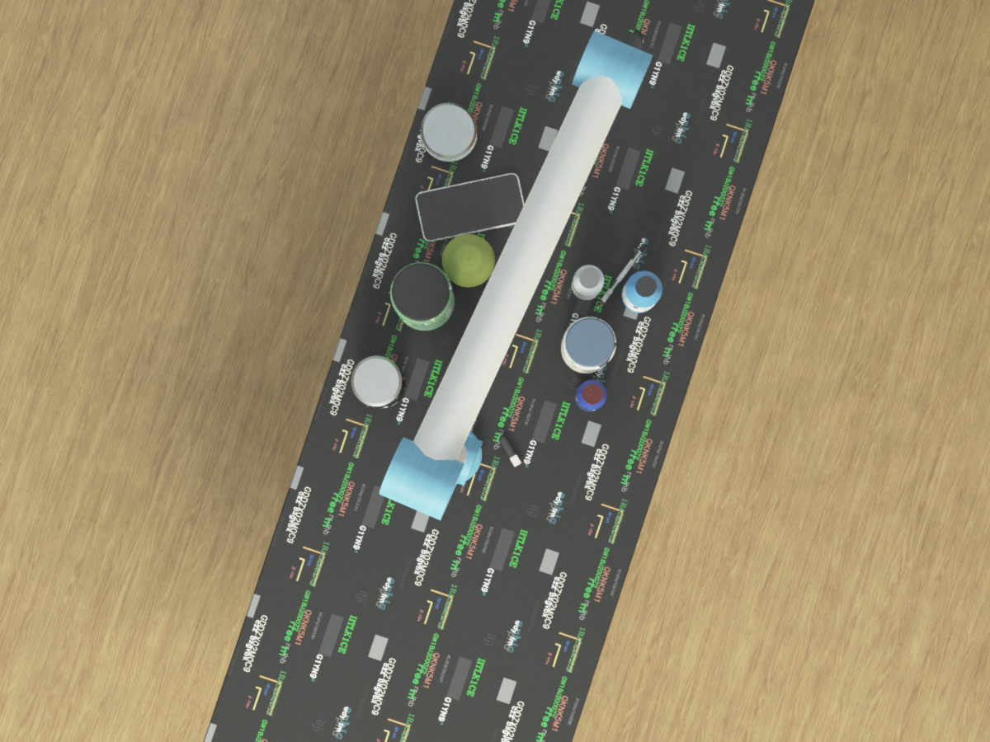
Q: Taking depth into account, what's the distance between the can near <449, 132> and the plug near <509, 450>?
A. 0.5 m B. 0.3 m
A: A
Q: How much distance separates the camera from pixel <454, 269>?
A. 1.2 m B. 2.7 m C. 1.8 m
A: B
Q: distance pixel <581, 326> and the bottle near <642, 291>
A. 0.2 m B. 0.1 m
A: B
Q: Between pixel <492, 354> and pixel <727, 389>, what's the distance?
A. 1.7 m B. 3.0 m
A: A
Q: From the camera, how far is the can near <449, 132>?
A. 2.8 m B. 1.4 m
A: A
Q: How far into the scene is the bottle near <642, 291>, counting from the camera?
A. 2.7 m B. 6.6 m C. 10.4 m D. 4.2 m
A: A
Q: What is the distance between the camera and the plug near <509, 450>?
A. 2.8 m B. 1.5 m
A: A
Q: Need depth of pixel <269, 514> from the camera.
A. 5.4 m B. 3.7 m C. 2.6 m
A: B
